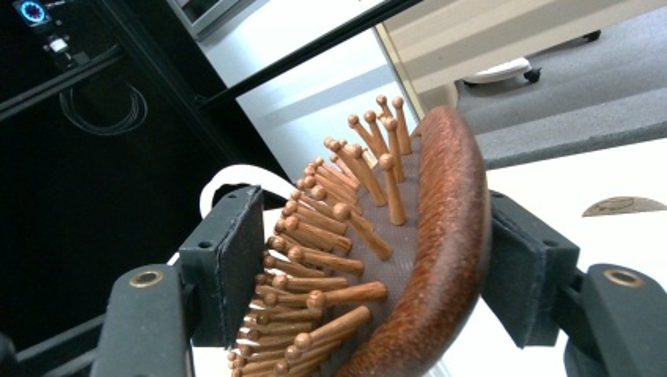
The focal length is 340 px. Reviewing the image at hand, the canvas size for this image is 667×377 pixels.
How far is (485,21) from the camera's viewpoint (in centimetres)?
108.1

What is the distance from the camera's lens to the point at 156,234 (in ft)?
4.391

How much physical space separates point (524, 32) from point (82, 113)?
4.956 ft

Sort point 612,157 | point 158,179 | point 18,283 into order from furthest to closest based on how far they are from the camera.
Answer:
point 158,179 > point 18,283 > point 612,157

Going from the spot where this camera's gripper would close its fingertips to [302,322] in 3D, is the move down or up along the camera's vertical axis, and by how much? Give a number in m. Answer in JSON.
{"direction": "down", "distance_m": 0.026}

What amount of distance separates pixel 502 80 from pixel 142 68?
1.608 metres

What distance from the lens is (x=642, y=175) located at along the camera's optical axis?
9.87 inches

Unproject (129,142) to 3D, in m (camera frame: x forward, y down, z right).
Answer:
(1.288, -0.175, -0.769)

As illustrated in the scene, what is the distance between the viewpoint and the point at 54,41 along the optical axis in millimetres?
1109

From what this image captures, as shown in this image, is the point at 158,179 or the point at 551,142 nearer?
the point at 551,142

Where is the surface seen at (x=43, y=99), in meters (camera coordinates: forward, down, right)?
(1.066, -0.278, -0.909)

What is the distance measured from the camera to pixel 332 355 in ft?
0.251

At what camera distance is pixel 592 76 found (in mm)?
1349

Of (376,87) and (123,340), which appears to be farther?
(376,87)

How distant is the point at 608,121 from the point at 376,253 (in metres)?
1.404

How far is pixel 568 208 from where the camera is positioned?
0.262 m

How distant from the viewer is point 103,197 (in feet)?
3.990

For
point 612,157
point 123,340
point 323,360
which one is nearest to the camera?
point 123,340

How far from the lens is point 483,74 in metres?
1.628

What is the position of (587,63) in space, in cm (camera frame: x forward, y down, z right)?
(143.1, -52.7, 107.6)

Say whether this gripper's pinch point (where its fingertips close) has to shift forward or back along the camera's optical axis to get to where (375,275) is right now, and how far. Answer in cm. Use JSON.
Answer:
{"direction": "back", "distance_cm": 3.4}

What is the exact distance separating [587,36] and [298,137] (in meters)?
1.427

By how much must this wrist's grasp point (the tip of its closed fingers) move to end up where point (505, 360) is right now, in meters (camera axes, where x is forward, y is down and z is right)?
(0.072, 0.087, 0.085)

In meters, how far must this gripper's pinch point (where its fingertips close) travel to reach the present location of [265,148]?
1.363

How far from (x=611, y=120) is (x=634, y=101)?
0.110 metres

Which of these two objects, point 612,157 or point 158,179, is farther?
point 158,179

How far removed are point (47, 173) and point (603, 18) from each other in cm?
177.2
